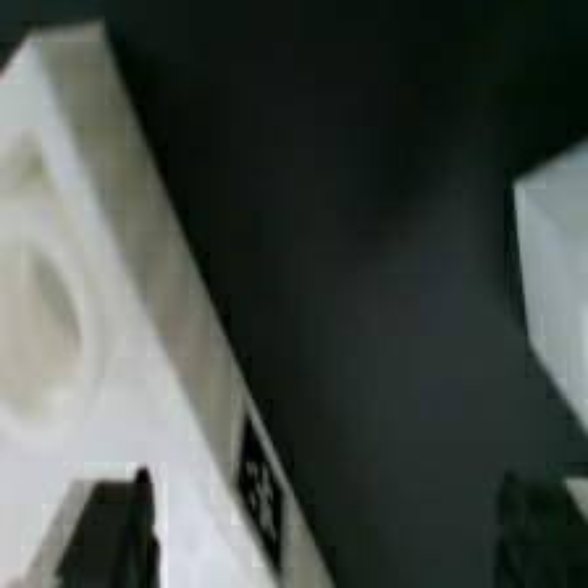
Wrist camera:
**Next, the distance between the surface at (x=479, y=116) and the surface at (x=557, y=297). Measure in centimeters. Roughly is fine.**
3

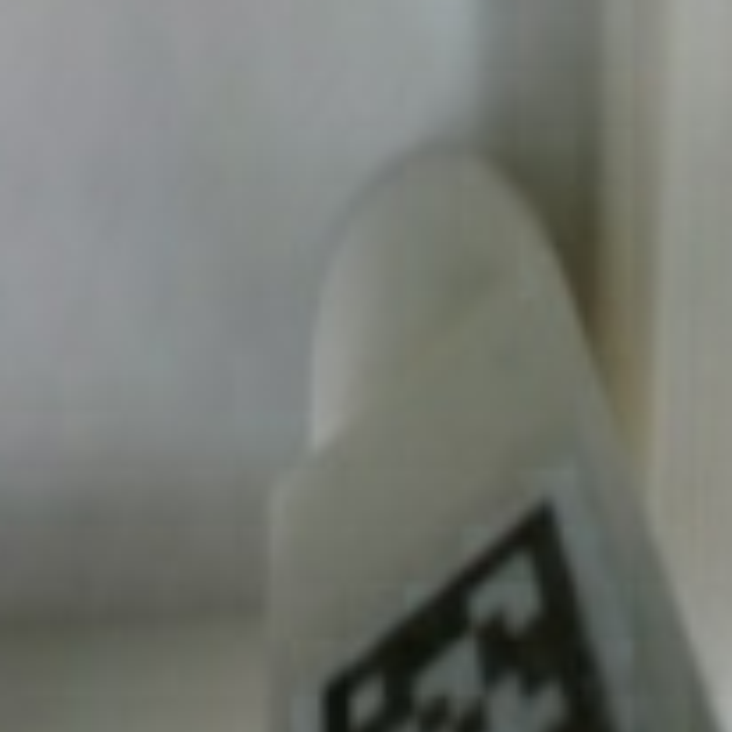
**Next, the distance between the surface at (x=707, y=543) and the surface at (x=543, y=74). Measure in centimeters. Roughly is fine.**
4

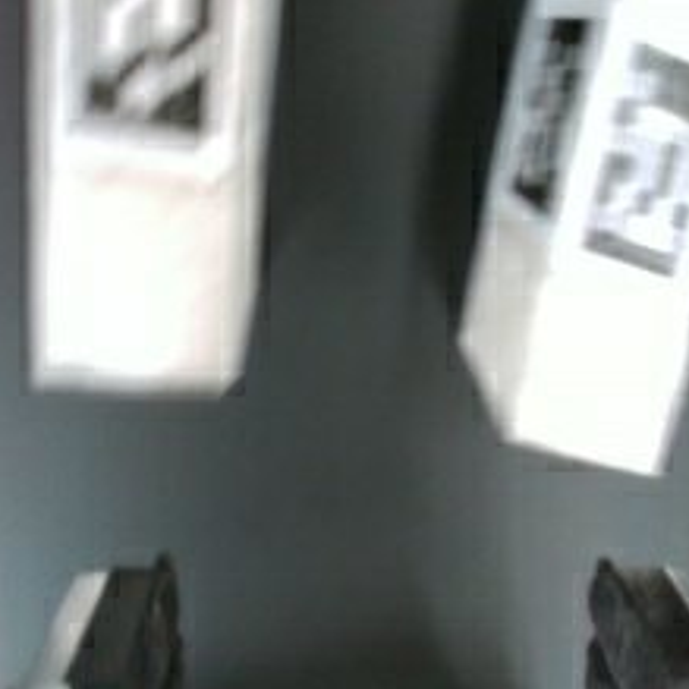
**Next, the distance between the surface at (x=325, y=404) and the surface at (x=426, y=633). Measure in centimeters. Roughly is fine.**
5

